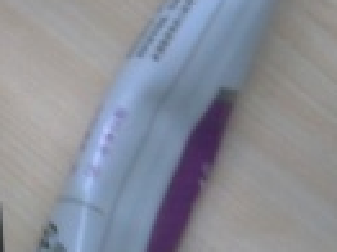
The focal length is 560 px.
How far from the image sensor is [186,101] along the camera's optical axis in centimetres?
14.8

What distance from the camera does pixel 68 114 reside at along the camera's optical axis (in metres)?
0.171

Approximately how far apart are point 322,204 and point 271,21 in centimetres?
6.3

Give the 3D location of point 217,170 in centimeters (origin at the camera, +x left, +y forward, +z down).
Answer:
(-1.4, 16.4, 1.3)

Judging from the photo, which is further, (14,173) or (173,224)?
(14,173)

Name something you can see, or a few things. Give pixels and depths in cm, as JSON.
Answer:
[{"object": "tube", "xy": [122, 227], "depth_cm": 12.9}]

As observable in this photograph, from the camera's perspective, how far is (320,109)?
175mm

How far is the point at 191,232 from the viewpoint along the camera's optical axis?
0.511 ft

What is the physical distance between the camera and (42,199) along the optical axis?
0.522 feet

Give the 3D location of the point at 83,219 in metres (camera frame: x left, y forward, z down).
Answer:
(0.019, 0.124, 0.021)

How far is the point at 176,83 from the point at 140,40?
0.017m

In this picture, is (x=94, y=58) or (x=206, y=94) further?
(x=94, y=58)

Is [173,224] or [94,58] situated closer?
[173,224]

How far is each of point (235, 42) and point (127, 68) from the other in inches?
1.20

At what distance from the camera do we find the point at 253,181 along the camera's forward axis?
163mm

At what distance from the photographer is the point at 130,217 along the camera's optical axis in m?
0.131

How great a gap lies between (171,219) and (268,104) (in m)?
0.054

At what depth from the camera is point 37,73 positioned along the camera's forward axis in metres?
0.177
